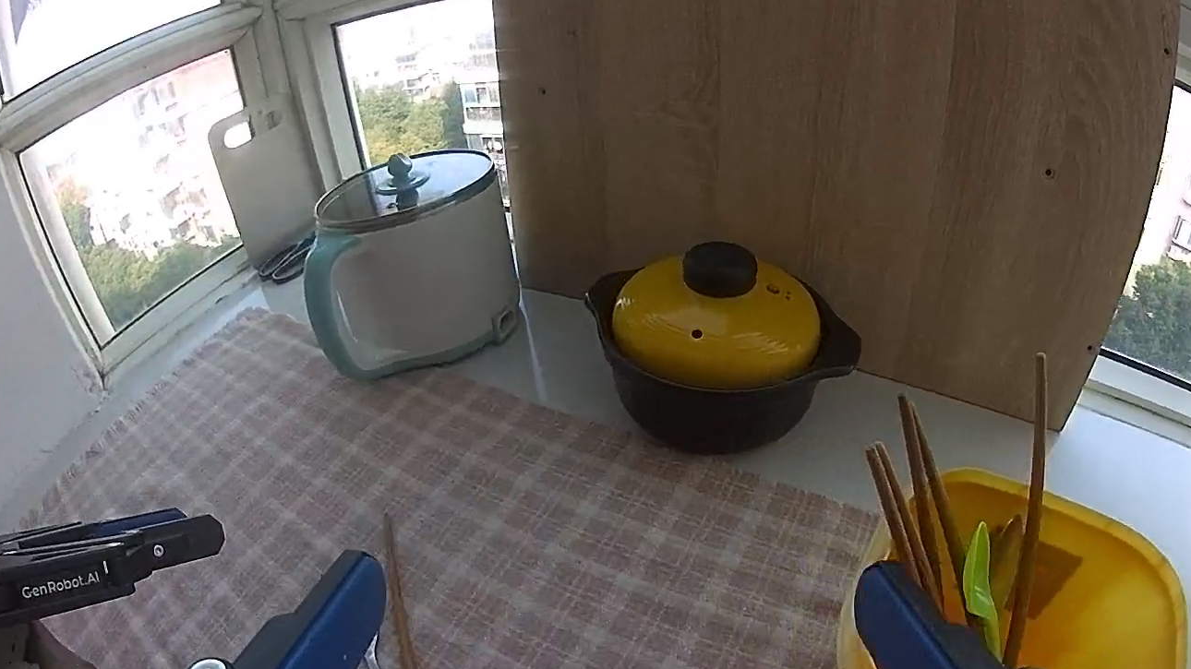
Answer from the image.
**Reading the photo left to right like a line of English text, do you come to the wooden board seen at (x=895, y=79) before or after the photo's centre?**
after

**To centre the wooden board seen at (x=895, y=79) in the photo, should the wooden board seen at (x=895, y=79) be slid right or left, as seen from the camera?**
left

